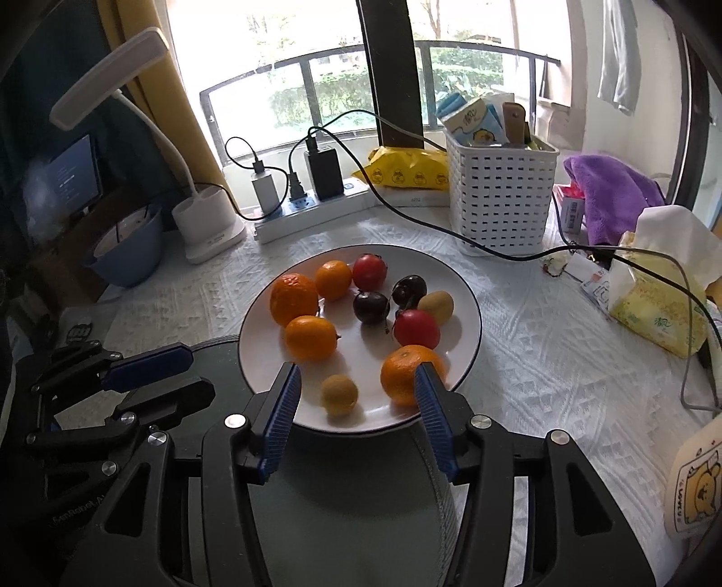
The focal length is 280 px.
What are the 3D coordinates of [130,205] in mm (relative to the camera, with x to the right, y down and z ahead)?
(-467, -185, 407)

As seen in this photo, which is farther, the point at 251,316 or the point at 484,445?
the point at 251,316

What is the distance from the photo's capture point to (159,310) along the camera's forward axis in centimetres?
29.3

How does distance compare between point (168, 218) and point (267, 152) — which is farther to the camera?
point (267, 152)

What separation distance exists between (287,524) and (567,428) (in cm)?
19.1

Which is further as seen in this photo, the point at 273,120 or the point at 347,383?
the point at 273,120

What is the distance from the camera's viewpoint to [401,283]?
217 mm

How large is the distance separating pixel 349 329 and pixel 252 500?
0.492 ft

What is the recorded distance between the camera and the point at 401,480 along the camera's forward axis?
5.41 inches

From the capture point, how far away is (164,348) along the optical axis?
0.129 metres

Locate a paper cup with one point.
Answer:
(695,488)

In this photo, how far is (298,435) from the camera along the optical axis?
6.61 inches

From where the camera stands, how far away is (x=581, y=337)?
17.4 cm

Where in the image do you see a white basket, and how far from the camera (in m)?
(499, 199), 0.218 m

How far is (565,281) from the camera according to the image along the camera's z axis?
21.9 centimetres

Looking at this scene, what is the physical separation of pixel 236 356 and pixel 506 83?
2.215 meters

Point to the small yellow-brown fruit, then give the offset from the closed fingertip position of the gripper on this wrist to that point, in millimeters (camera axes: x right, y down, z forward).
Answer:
[340, 394], offset (-12, 23, 31)

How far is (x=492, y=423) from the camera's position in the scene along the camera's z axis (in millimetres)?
73

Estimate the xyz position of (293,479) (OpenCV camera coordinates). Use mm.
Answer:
(-40, 117, 145)

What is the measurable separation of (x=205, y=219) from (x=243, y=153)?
175.2cm

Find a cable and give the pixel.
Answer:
[497, 253]

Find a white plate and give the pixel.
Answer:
(460, 289)
